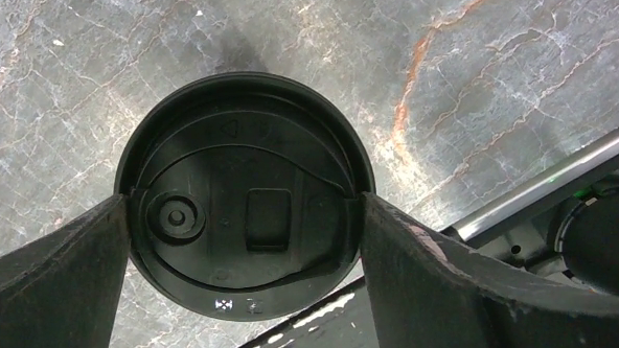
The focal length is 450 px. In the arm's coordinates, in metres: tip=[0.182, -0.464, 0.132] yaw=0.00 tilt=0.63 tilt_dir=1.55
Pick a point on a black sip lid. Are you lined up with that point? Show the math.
Black sip lid: at (243, 176)
Going straight down, the gripper lands at: (242, 205)
Error right in the image: about 0.001 m
Error up in the image: about 0.012 m
Image right, in the arm's axes = (cos(yaw), sin(yaw)) = (cos(0.00), sin(0.00)) = (1.000, 0.000)
Image up, in the arm's axes = (-sin(yaw), cos(yaw)) = (0.000, 1.000)
Move = error right * image right + error up * image up = 0.001 * (1.000, 0.000) + 0.012 * (0.000, 1.000) = (0.001, 0.012) m
Goal = tip + move = (0.182, -0.464) + (0.001, 0.012) = (0.183, -0.452) m
Distance to move = sqrt(0.001^2 + 0.012^2) = 0.012 m
Lined up (within 0.02 m)? 0.012 < 0.02, so yes
